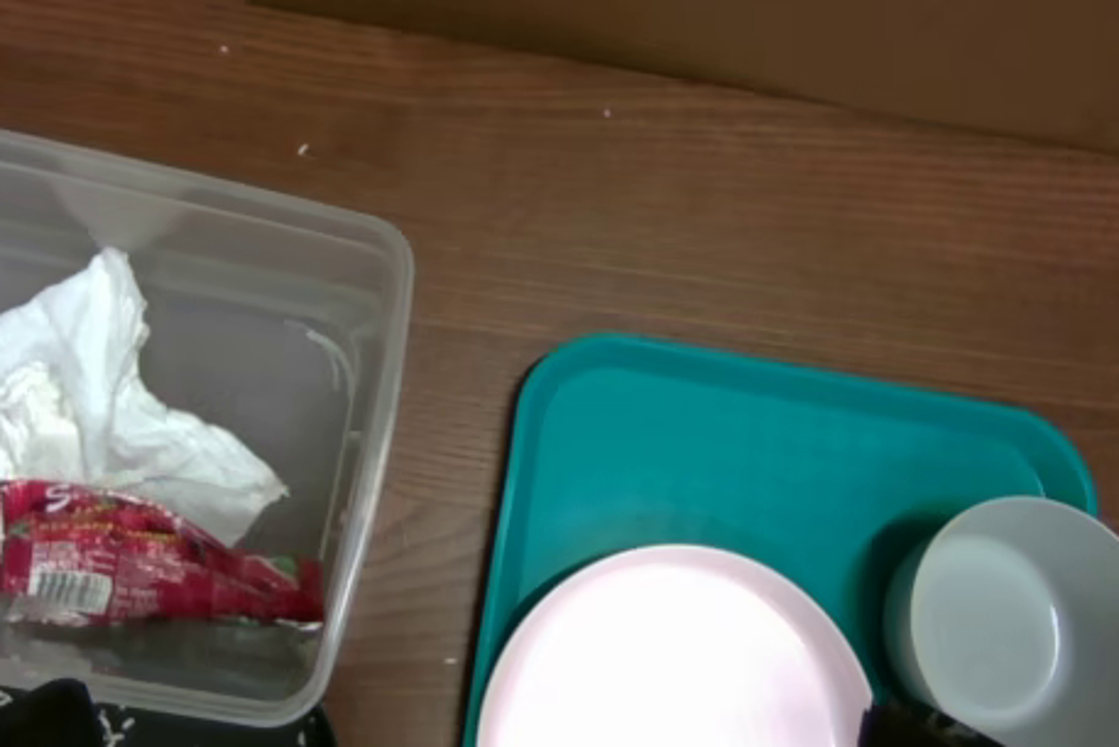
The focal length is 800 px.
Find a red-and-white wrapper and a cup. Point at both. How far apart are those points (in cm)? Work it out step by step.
Red-and-white wrapper: at (113, 562), depth ≈ 32.8 cm
Cup: at (1027, 625), depth ≈ 39.4 cm
Difference in the image plane ≈ 42.7 cm
Depth difference = 39.4 - 32.8 = 6.6 cm
Total distance = √(difference in the image plane² + depth difference²) = √(42.7² + 6.6²) = 43.2 cm
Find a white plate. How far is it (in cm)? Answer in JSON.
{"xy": [679, 694], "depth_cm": 37.2}
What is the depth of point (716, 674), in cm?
37.5
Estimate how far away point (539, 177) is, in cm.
41.9
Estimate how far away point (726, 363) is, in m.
0.396
